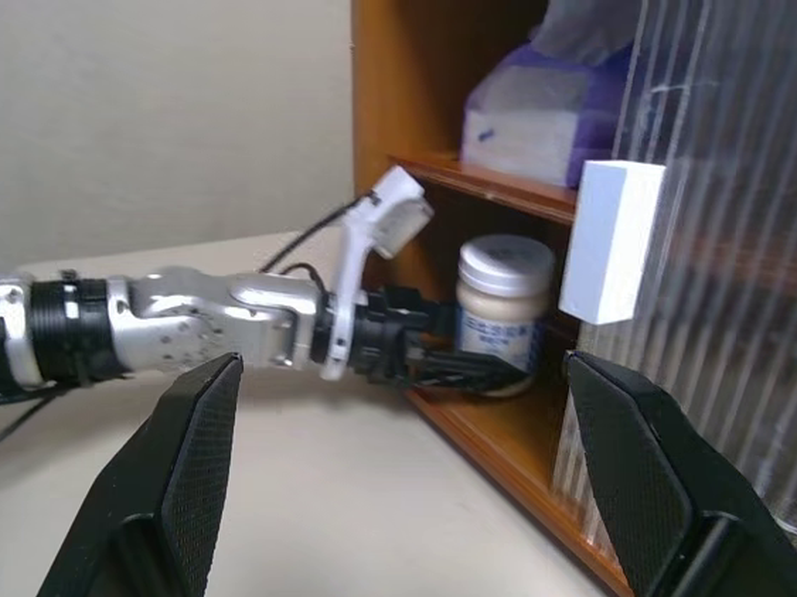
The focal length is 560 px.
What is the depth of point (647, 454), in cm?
7.8
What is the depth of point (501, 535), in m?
0.267
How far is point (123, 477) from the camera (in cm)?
7.2
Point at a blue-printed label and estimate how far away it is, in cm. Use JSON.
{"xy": [513, 343], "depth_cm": 32.0}
